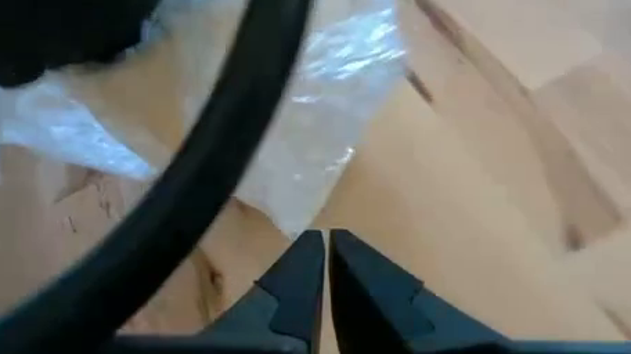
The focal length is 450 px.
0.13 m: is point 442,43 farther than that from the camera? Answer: yes
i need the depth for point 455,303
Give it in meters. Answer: about 0.192 m
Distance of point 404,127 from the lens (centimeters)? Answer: about 23.5 cm
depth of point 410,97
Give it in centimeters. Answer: about 24.3 cm
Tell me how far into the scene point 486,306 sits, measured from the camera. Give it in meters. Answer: about 0.189 m
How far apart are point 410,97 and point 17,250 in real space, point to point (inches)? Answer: about 9.5 in
